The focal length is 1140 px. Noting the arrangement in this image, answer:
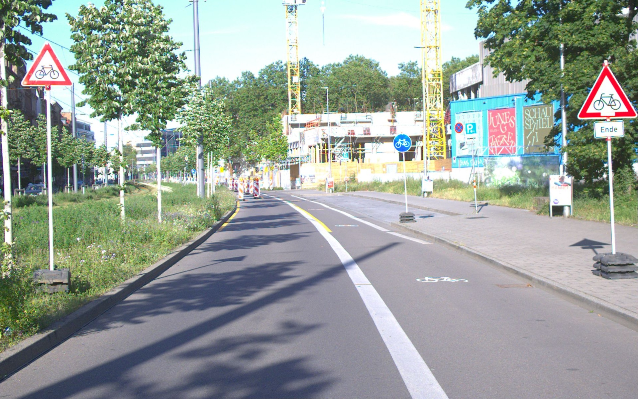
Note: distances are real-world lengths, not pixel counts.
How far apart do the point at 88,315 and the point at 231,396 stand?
407cm

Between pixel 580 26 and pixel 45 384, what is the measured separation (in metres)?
27.2

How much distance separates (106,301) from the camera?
12.9 m

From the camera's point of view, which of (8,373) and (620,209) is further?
(620,209)

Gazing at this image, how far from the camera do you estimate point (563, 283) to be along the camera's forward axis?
15.6m

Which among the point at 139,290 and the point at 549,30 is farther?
the point at 549,30

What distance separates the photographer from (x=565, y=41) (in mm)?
32742

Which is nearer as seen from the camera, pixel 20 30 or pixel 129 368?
pixel 129 368

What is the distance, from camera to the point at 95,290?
13829 mm

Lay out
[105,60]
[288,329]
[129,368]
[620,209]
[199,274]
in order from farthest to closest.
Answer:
[620,209] → [105,60] → [199,274] → [288,329] → [129,368]

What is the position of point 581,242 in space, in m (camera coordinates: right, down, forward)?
(5.38, 0.95, 23.17)

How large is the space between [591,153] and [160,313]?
71.2 feet

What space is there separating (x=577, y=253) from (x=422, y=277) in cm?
408

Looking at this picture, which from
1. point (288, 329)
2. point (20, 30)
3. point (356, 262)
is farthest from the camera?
point (356, 262)

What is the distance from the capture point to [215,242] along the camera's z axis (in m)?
26.1

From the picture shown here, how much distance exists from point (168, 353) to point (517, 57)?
26646 millimetres

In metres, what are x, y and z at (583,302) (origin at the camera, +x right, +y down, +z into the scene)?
(3.28, 1.31, 14.00)

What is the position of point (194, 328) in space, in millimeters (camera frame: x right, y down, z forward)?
(-1239, 1335, 11485)

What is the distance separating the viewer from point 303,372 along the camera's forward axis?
8.90 metres

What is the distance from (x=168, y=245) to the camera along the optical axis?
22.6 metres

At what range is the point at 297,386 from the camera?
832 cm

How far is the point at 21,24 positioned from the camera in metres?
14.2

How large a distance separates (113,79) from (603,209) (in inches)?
639
